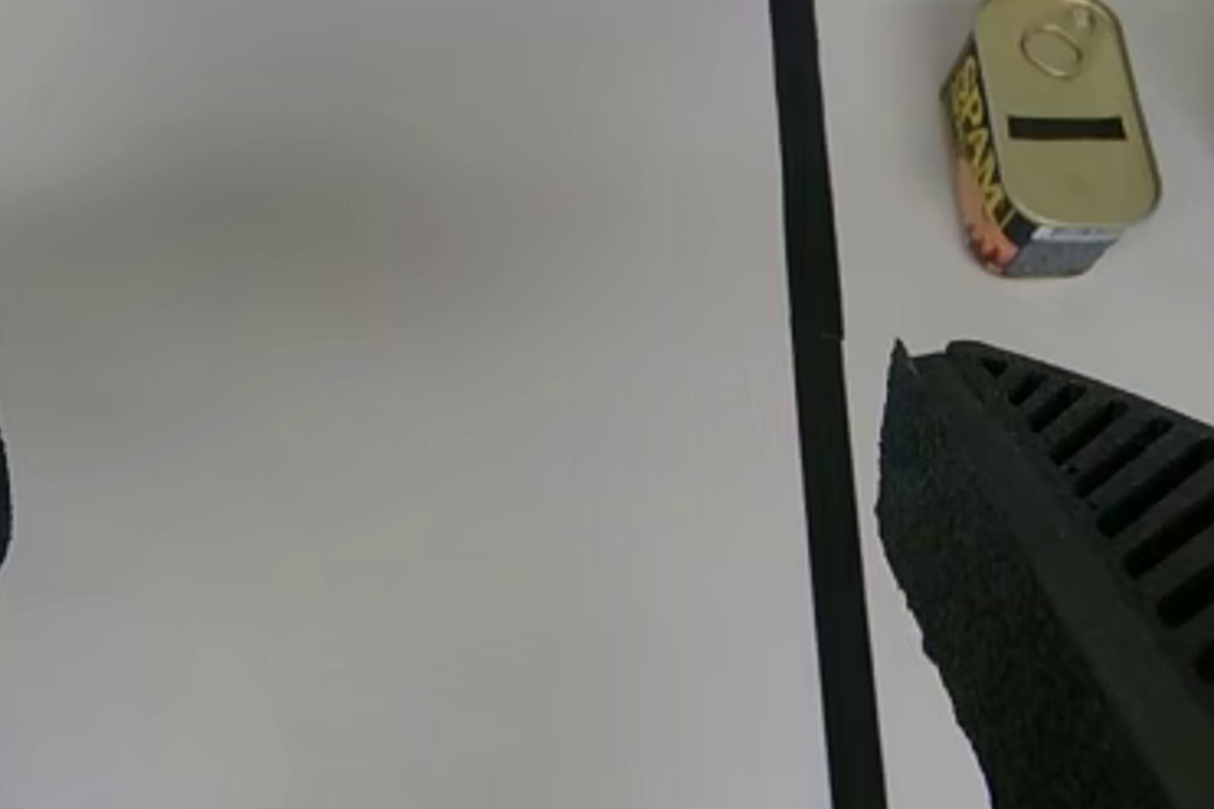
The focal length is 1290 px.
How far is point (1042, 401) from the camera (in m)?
0.10
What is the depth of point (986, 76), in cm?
47.0
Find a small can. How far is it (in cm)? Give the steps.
Position in the image: (1045, 122)
Edge pixels: (952, 145), (1140, 118)
Apparent size = sqrt((1140 - 952)^2 + (145 - 118)^2) = 190 px
True size ≈ 6.6 cm
Depth = focal length * true size / apparent size = 1290 * 6.6 / 190 = 44.8 cm
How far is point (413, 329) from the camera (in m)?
0.47
